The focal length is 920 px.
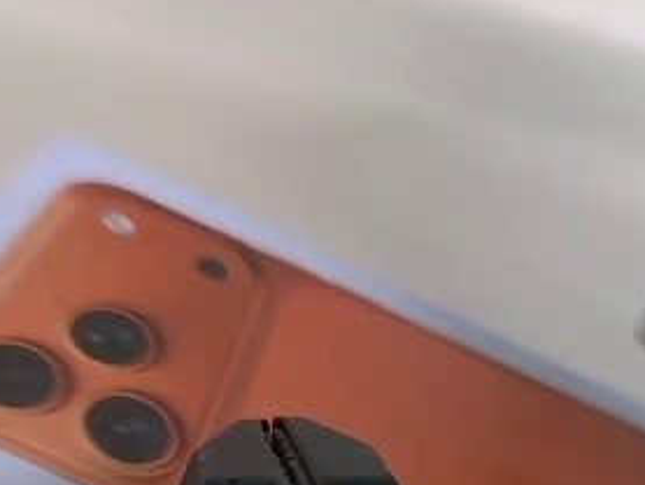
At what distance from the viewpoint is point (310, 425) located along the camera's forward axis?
0.297 feet

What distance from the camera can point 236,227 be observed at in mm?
173

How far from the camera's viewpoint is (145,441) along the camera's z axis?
0.407 ft

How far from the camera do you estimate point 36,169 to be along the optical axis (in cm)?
16.8

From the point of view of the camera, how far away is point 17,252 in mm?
147

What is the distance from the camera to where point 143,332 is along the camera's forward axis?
5.50 inches

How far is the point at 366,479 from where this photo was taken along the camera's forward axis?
7.7cm

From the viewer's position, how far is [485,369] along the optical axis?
0.16 metres

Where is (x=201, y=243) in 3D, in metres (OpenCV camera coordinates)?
(-0.022, 0.000, 0.164)

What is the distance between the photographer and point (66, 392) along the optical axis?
12.9 cm

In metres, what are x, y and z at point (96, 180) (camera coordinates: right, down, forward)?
(-0.042, -0.012, 0.171)
